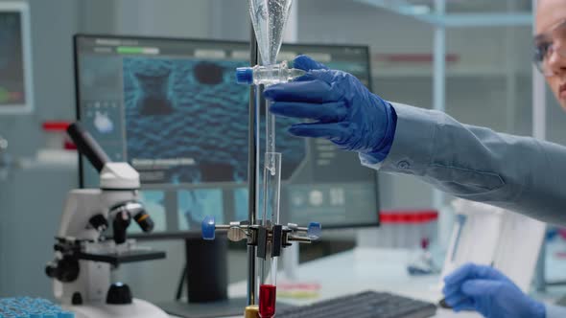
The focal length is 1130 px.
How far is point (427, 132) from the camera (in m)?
1.56
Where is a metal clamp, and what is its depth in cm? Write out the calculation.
Pixel: (263, 235)
Opposite edges: (202, 231), (318, 238)
Size in pixels = √((318 - 202)² + (238 - 231)²) = 116 px
Physical size ≈ 13.6 cm
Depth = focal length · physical size / size in pixels = 1130 · 13.6 / 116 = 132.5 cm
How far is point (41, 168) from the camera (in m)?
2.09
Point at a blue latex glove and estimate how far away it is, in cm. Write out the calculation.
Pixel: (336, 109)
Opposite edges: (274, 84), (392, 138)
Size in pixels = √((392 - 274)² + (138 - 84)²) = 130 px
Physical size ≈ 16.0 cm
Depth = focal length · physical size / size in pixels = 1130 · 16.0 / 130 = 139.1 cm
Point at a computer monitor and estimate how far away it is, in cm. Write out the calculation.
Pixel: (210, 133)
Opposite edges: (78, 81), (377, 199)
Size in pixels = √((377 - 78)² + (199 - 81)²) = 321 px
Physical size ≈ 56.0 cm
Depth = focal length · physical size / size in pixels = 1130 · 56.0 / 321 = 197.1 cm
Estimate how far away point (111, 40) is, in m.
1.92
